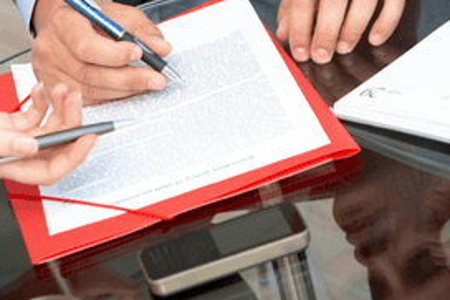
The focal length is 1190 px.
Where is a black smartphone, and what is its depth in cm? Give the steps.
Pixel: (224, 249)
Endpoints: (144, 274), (305, 222)
Size in pixels = √((305 - 144)² + (274 - 222)²) = 169 px
Physical size ≈ 11.0 cm
Depth = focal length · physical size / size in pixels = 1190 · 11.0 / 169 = 77.5 cm
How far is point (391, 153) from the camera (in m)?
0.859
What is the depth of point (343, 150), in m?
0.855
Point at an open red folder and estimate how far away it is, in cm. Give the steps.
Pixel: (164, 208)
Endpoints: (12, 204), (353, 141)
Size in pixels = √((353 - 12)² + (204 - 141)²) = 347 px
Physical size ≈ 24.2 cm
Depth = focal length · physical size / size in pixels = 1190 · 24.2 / 347 = 83.0 cm
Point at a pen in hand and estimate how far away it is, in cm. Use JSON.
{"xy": [42, 143], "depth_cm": 81.6}
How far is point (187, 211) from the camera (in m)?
0.826
